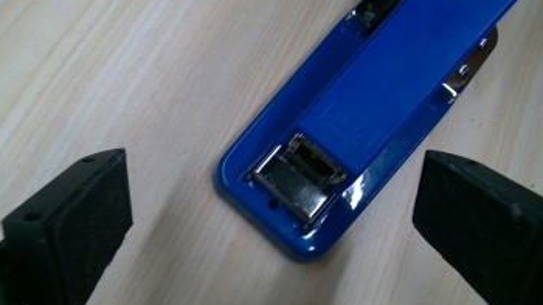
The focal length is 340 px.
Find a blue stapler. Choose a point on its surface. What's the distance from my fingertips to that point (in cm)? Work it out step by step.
Where the fingertips would meet: pixel (279, 171), depth: about 11.2 cm
Blue stapler: pixel (318, 152), depth: about 10.3 cm
Forward = object depth - fingertip depth = 10.3 - 11.2 = -0.9 cm
Right of the fingertips: about 1.1 cm
Down from the fingertips: about -0.6 cm
Total distance = sqrt(forward^2 + right^2 + down^2) = sqrt((-0.9)^2 + 1.1^2 + (-0.6)^2) = 1.5 cm
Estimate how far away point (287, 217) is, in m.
0.116
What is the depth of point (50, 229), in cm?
6.1
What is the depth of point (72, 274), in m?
0.066
